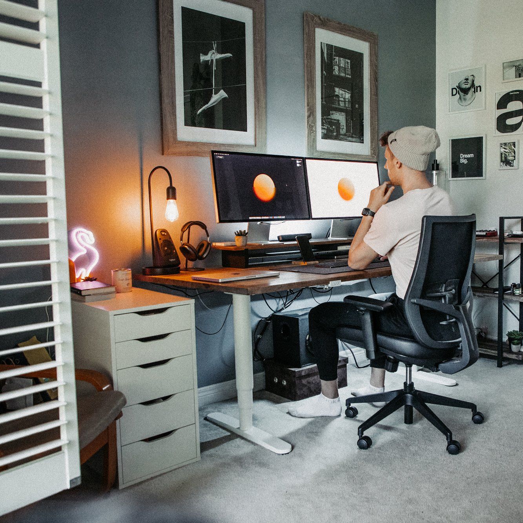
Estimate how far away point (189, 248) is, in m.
2.59
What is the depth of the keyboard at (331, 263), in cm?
261.7
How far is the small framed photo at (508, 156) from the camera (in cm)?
384.8
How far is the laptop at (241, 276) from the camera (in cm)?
231.1
